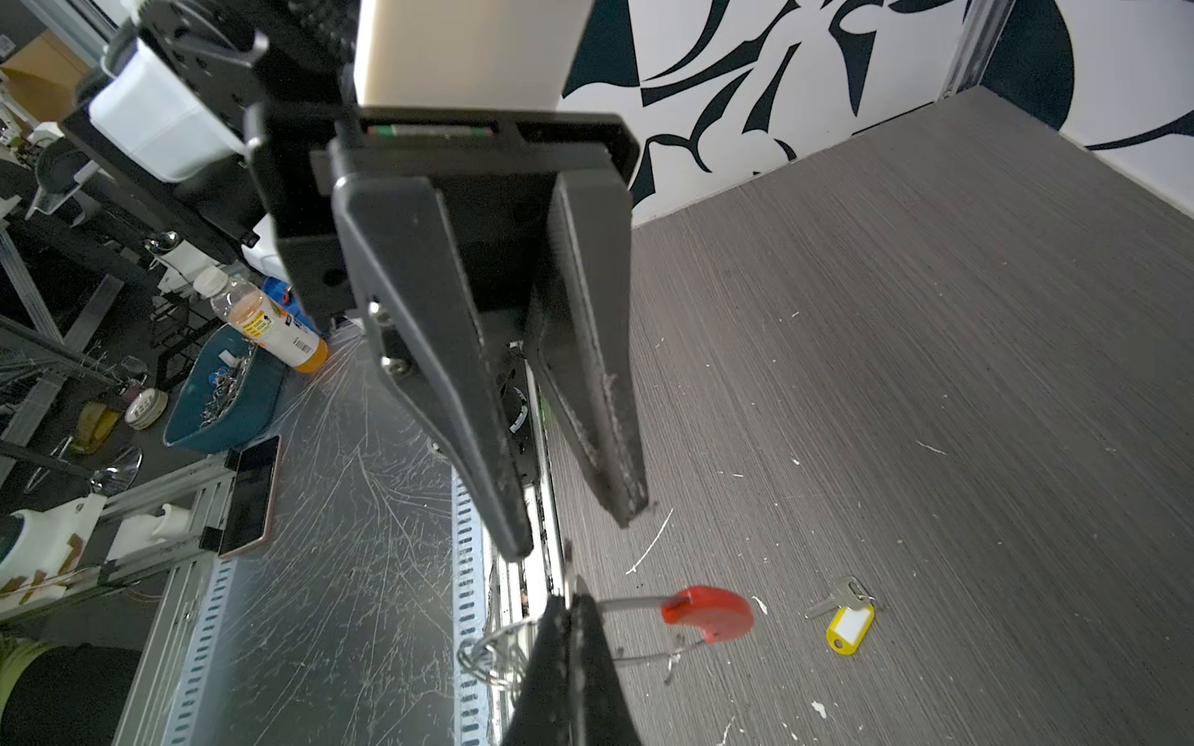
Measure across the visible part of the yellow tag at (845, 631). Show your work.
Physical size ≈ 3.7 cm
Opposite edges: (835, 651), (858, 610)
Apparent size = √((858 − 835)² + (651 − 610)²) = 47 px
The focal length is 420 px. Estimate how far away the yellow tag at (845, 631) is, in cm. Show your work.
Distance = focal length × physical size / apparent size = 420 × 3.7 / 47 = 33.1 cm
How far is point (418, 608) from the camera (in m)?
0.467
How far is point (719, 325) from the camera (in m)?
0.531
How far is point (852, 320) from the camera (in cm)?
48.1
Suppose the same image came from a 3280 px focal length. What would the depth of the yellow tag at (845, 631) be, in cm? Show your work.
Distance = focal length × physical size / apparent size = 3280 × 3.7 / 47 = 258.2 cm
